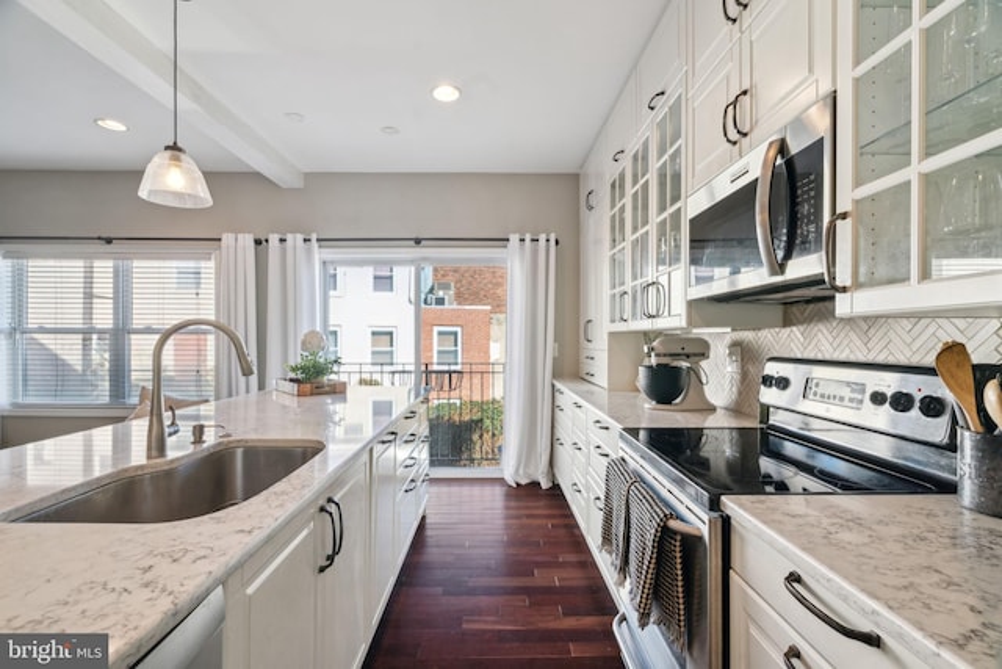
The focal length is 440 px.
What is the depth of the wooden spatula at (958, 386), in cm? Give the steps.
Endpoints: (942, 345), (984, 430)
Physical size ≈ 18.3 cm
Size in the image = √((984 - 942)² + (430 - 345)²) = 95 px
Depth = focal length · physical size / size in the image = 440 · 18.3 / 95 = 84.8 cm
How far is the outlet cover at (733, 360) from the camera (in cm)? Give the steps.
Endpoints: (733, 343), (733, 374)
Physical size ≈ 13.9 cm
Size in the image = 374 - 343 = 31 px
Depth = focal length · physical size / size in the image = 440 · 13.9 / 31 = 197.3 cm
